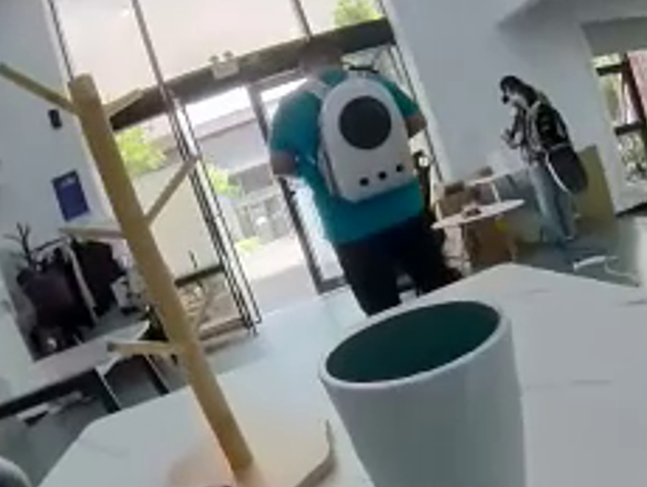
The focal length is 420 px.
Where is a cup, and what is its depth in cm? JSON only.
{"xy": [428, 412], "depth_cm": 14.2}
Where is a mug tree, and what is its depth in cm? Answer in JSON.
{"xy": [164, 291], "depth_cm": 31.1}
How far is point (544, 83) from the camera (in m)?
3.981
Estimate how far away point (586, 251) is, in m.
3.149
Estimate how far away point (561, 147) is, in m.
3.133
